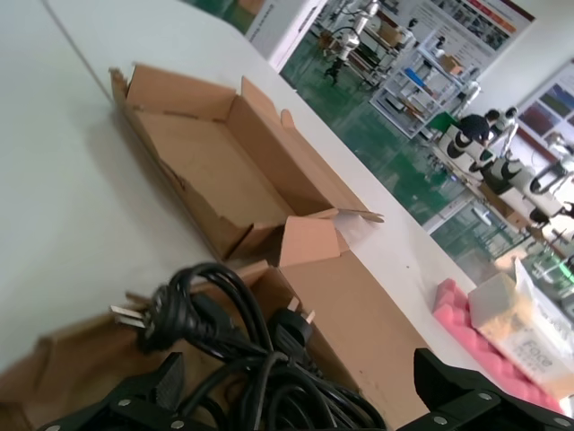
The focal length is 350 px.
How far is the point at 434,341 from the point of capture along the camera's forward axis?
472 mm

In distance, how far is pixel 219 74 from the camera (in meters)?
0.706

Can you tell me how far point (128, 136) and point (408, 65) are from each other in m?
6.811

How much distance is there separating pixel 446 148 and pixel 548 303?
1535 millimetres

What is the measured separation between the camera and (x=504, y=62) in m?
5.774

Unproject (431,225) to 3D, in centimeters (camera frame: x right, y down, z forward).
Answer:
(82.0, 5.0, 200.3)

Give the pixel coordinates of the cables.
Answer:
[261,378]

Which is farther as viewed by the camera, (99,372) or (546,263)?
(546,263)

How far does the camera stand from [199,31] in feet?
2.714

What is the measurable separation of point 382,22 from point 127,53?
6926 millimetres

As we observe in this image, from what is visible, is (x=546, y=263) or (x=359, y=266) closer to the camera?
(x=359, y=266)

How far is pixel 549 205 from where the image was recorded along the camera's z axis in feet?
5.342

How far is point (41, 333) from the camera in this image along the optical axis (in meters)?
0.209

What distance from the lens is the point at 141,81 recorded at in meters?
0.409

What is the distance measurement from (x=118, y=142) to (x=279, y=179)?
0.700ft

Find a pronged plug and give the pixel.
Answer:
(148, 314)

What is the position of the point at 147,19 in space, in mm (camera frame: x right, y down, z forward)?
(-274, -384, 675)

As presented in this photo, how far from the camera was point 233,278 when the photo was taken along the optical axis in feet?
0.758

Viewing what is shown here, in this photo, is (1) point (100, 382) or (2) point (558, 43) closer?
(1) point (100, 382)
